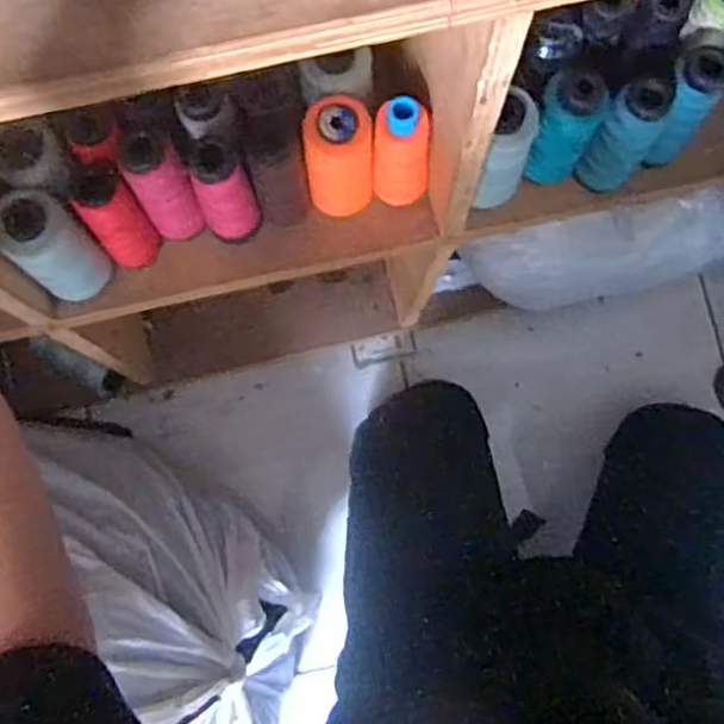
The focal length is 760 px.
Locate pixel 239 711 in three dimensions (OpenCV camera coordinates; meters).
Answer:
(-0.121, 0.347, 0.759)

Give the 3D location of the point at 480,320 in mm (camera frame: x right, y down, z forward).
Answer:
(156, -54, 1006)

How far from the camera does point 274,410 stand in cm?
99.3

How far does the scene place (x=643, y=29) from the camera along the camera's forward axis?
527 millimetres

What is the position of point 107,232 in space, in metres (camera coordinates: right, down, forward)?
(-0.192, -0.097, 0.576)

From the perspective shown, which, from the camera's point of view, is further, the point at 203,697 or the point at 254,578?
the point at 254,578

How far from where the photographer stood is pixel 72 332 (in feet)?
2.184

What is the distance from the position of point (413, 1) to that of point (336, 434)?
0.702 meters

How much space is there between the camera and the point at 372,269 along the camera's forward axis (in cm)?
95.2

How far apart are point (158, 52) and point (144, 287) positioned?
0.334m

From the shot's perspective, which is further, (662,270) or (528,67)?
(662,270)

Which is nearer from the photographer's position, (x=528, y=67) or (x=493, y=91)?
(x=493, y=91)

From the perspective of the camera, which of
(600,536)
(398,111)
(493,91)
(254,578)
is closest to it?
(493,91)

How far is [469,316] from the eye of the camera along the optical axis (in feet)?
3.297

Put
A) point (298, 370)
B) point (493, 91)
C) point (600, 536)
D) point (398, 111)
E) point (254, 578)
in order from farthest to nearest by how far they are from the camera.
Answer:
point (298, 370), point (254, 578), point (600, 536), point (398, 111), point (493, 91)

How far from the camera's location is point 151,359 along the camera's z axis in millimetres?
964

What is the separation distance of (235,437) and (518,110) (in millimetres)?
600

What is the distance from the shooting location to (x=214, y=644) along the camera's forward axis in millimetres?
750

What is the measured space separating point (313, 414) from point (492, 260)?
327mm

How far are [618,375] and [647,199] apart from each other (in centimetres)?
37.7

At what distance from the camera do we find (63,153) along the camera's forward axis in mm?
547

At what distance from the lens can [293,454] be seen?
3.273 ft

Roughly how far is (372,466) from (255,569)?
0.545 ft
